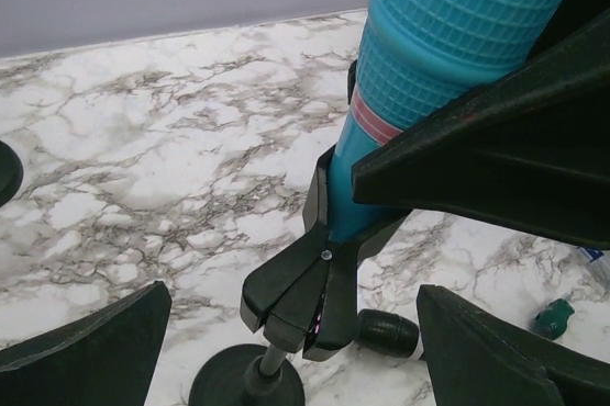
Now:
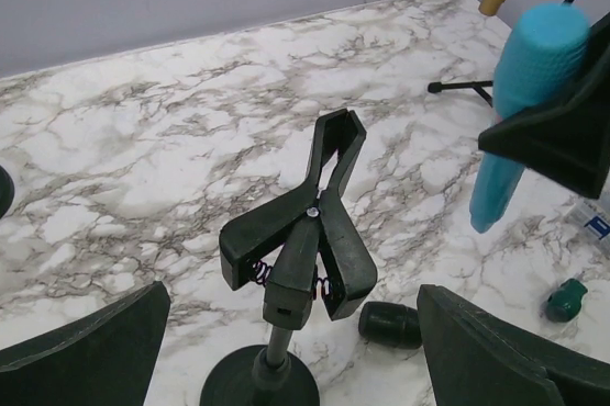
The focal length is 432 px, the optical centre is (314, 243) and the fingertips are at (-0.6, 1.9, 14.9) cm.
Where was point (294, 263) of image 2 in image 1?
[298, 300]
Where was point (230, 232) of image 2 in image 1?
[255, 280]
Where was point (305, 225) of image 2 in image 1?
[320, 266]
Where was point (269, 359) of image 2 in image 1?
[262, 369]
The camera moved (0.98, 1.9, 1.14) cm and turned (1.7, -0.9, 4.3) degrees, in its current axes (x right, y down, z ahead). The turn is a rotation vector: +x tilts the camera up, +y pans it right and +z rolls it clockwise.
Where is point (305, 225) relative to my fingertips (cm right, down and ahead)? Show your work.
In image 1: (320, 266)
Lens distortion: small
Corrected for the turn = (320, 266) rotated by (-1.7, 0.9, -4.3) degrees = (329, 278)
Disparity in y = 278 - 225 = 53 px
Pixels from centre = 278 - 243 = 35 px
Depth = (focal length * move down - pixels from centre * move ahead) / disparity = (432 * 1.9 - 35 * 1.14) / 53 = (820.8 - 39.9) / 53 = 780.9 / 53 = 14.7 cm
Right of the camera = (x - centre x) * depth / focal length = (305 - 314) * 14.7 / 432 = -0.3 cm
Down from the camera = (y - centre y) * depth / focal length = (225 - 243) * 14.7 / 432 = -0.6 cm
Offset = (right, down, depth) - fingertips = (-0.3, -0.6, 14.7) - (-0.6, 1.9, 14.9) = (0.3, -2.5, -0.2) cm
Would closing now pinch that exact spot? no
